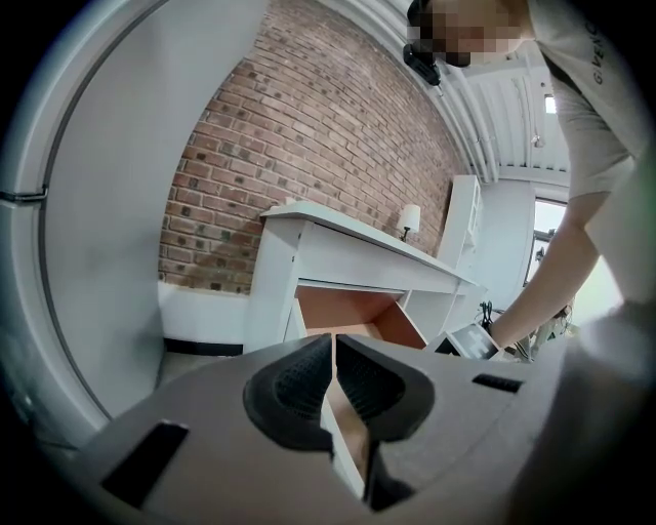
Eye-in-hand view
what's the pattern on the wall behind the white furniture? It's rows of reddish-brown bricks with pale mortar lines between them.
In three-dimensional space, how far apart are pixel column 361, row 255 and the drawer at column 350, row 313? Roughly 15.2 cm.
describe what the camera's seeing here A gripper is in front of a white cabinet with an open drawer, with a person in a light t-shirt reaching down on the right and a brick wall behind.
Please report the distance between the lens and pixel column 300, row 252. Roughly 20.1 cm.
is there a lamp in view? Yes, a small lamp with a white shade is standing on top of the white cabinet.
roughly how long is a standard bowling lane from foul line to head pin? About 18 metres (60 feet)
